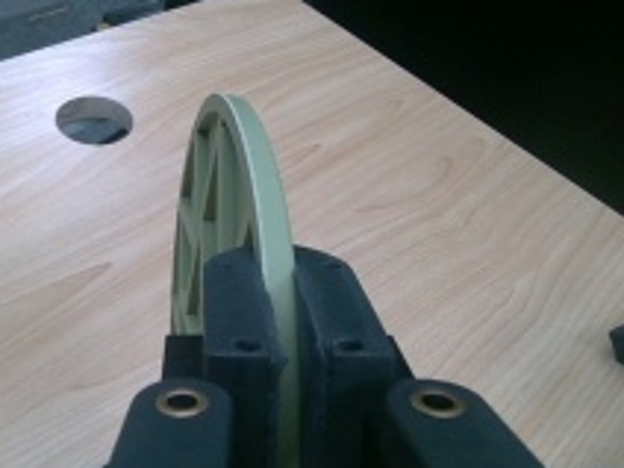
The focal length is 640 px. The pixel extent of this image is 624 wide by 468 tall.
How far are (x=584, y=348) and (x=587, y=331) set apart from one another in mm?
14

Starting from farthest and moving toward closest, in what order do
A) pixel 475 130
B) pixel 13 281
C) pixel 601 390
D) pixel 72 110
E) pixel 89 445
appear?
pixel 475 130 > pixel 72 110 > pixel 601 390 > pixel 13 281 > pixel 89 445

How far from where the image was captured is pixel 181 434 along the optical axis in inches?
2.58

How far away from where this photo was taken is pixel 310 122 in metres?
0.454

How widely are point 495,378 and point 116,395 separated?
0.640 feet

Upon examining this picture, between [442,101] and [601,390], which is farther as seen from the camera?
[442,101]

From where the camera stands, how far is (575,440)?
335 millimetres

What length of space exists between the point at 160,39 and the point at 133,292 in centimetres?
23.8

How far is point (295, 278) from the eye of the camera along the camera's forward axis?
0.100m

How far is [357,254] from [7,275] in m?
0.195

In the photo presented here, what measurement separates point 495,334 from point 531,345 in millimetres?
20

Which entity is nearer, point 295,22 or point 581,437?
point 581,437

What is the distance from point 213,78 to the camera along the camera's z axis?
46.0 centimetres

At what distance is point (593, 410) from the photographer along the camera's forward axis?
13.86 inches

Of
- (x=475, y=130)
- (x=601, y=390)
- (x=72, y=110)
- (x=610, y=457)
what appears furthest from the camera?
(x=475, y=130)

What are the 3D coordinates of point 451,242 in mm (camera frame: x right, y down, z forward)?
(83, 6, 409)

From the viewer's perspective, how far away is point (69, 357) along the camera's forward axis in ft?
0.923

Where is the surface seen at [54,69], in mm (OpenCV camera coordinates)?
(-176, -113, 418)

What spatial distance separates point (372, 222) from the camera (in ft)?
1.320

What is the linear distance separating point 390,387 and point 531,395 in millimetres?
293

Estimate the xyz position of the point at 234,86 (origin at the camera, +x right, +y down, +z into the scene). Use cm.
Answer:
(-5.7, -10.5, 45.9)

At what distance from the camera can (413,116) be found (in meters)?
0.492

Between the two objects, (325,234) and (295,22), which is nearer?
(325,234)
